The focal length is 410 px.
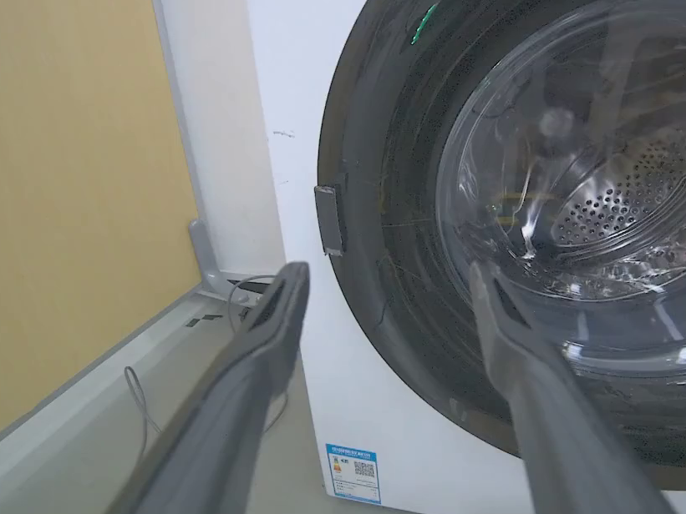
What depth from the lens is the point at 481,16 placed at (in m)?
0.272

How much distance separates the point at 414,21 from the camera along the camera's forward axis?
27.3 centimetres

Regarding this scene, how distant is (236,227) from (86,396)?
0.478 m

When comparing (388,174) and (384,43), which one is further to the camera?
(388,174)

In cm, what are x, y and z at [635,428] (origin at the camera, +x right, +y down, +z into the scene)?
(25.9, 15.5, 33.2)

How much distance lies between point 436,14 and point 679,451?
415 mm

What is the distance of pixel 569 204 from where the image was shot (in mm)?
353

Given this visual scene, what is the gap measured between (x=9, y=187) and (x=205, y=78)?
1.418 ft

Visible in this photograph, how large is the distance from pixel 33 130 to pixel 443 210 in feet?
2.348

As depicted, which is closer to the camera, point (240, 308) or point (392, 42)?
point (392, 42)

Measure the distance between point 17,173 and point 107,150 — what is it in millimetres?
165

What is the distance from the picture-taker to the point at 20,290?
0.735 meters

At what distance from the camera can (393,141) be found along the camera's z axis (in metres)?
0.324

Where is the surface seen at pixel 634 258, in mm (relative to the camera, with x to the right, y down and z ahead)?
(273, 2, 350)

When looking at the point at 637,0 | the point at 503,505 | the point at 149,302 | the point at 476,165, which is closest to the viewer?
the point at 637,0

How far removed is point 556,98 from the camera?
0.308 metres

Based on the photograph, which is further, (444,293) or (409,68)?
(444,293)

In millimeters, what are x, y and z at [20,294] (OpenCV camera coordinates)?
(-537, 63, 736)

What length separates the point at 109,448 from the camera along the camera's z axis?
0.769 metres

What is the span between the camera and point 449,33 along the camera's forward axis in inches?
10.96

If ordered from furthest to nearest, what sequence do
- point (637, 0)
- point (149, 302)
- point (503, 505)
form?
point (149, 302), point (503, 505), point (637, 0)

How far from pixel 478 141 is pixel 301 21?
0.560 feet

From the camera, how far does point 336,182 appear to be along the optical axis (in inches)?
13.05
